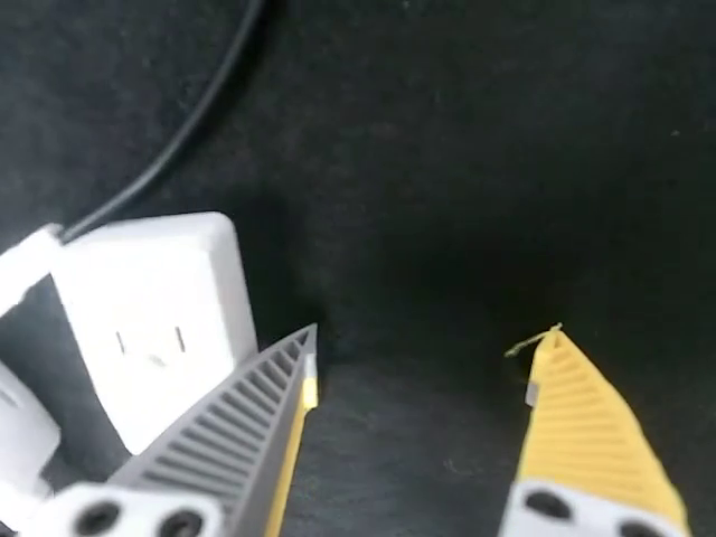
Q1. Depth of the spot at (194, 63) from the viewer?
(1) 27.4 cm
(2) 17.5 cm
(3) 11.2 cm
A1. 3

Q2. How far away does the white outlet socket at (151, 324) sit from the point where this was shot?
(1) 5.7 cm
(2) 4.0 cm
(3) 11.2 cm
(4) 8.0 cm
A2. 3

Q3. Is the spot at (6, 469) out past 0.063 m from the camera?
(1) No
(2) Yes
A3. 2

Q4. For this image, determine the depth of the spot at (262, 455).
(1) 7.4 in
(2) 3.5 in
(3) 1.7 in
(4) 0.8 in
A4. 2

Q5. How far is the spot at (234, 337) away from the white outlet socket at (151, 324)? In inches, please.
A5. 0.7 in

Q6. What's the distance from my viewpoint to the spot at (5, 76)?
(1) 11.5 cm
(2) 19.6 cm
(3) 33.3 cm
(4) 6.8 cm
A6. 1

